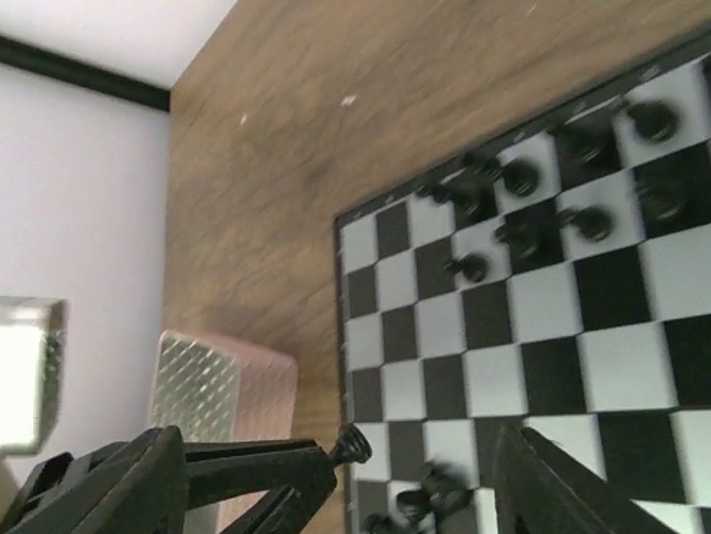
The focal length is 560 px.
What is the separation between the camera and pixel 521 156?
0.901 ft

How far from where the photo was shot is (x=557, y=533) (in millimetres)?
76

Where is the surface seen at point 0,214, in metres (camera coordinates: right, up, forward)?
(-0.436, 0.065, 0.666)

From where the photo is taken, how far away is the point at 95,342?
0.691 meters

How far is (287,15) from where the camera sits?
0.531 meters

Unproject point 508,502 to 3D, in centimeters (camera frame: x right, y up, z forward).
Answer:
(2.6, -4.0, 9.7)

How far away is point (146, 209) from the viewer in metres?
0.784

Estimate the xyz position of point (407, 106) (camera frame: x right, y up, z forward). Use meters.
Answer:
(0.034, 0.107, 0.374)

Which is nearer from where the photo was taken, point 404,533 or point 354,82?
point 404,533

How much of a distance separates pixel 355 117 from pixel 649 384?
0.919ft

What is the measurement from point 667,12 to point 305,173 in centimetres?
28.4

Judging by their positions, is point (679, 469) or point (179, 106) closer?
point (679, 469)

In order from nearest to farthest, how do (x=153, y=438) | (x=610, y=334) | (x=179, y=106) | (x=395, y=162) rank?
(x=153, y=438), (x=610, y=334), (x=395, y=162), (x=179, y=106)

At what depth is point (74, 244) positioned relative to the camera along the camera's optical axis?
0.709 meters

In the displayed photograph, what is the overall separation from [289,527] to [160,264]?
64.5cm

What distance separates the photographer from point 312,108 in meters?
0.470

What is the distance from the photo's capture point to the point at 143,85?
31.88 inches

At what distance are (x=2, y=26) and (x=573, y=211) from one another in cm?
76.2

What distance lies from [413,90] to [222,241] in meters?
0.284

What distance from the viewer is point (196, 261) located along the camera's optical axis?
0.622m

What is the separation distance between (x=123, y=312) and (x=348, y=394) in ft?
1.553

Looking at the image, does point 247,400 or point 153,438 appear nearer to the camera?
point 153,438

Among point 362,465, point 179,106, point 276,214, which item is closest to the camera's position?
point 362,465
